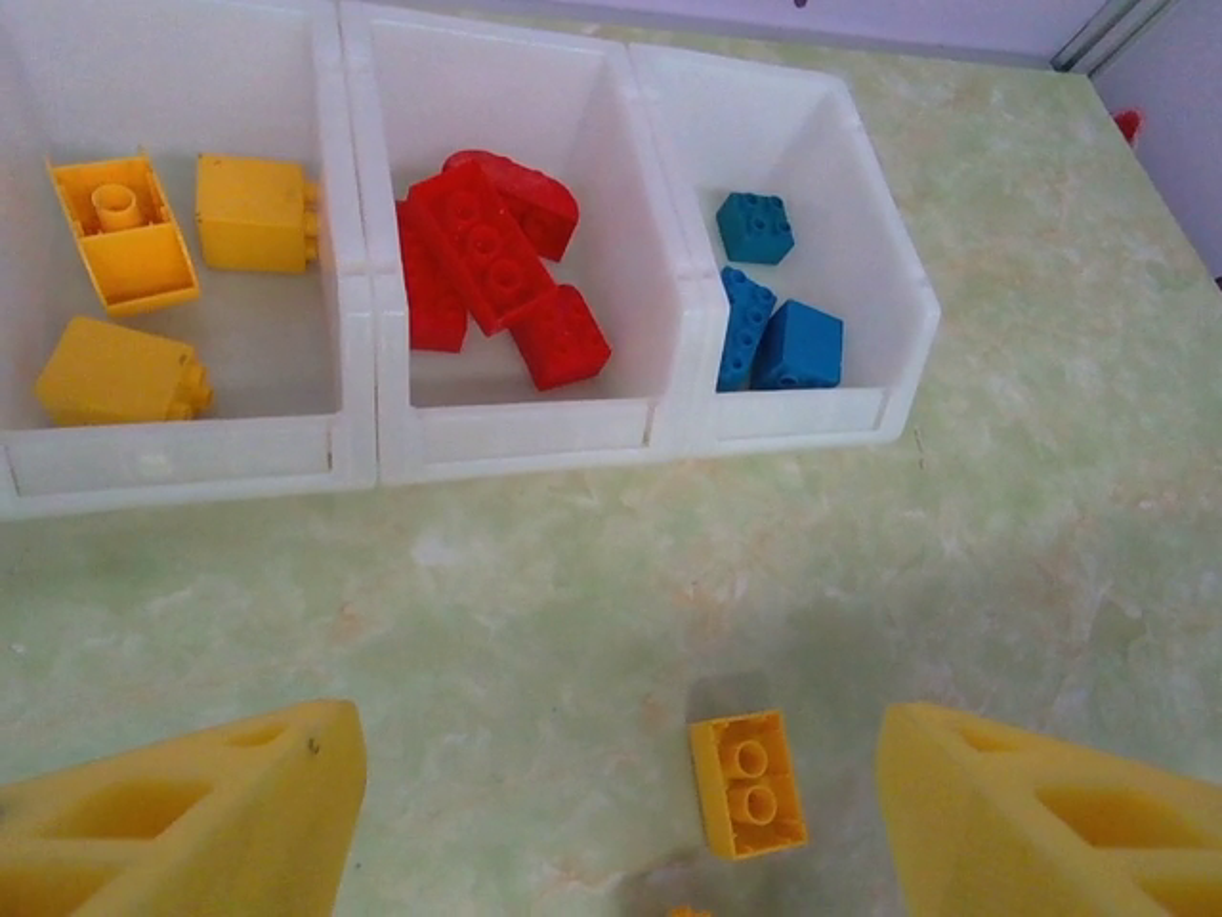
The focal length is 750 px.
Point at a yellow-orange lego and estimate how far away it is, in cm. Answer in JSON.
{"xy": [256, 205], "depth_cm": 29.1}
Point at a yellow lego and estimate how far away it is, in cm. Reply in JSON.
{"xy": [739, 753], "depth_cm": 28.9}
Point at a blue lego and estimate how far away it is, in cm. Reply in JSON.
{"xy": [757, 237], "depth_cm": 39.5}
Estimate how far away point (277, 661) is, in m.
0.26
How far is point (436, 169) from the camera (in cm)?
35.7
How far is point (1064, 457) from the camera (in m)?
0.44
